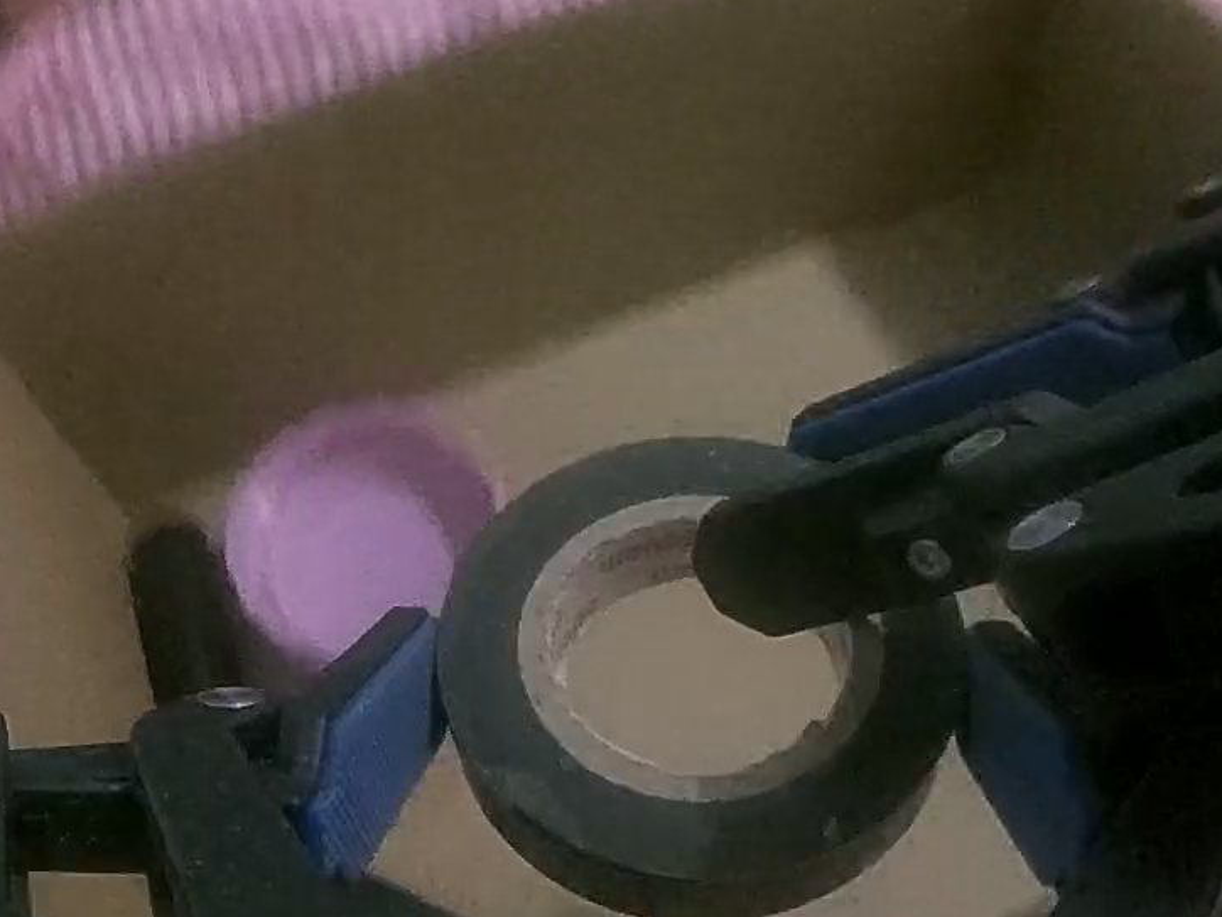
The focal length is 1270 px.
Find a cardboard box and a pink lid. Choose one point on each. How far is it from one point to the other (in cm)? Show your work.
Cardboard box: at (711, 201), depth ≈ 34.6 cm
Pink lid: at (355, 514), depth ≈ 30.8 cm
Gap across the image ≈ 12.1 cm
Depth gap = 34.6 − 30.8 = 3.8 cm
Straight-line distance = √(gap across the image² + depth gap²) = √(12.1² + 3.8²) = 12.7 cm
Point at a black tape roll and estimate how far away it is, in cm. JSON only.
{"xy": [627, 835], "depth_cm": 12.8}
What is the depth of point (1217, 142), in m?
0.295
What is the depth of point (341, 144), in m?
0.279
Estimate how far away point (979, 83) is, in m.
0.357
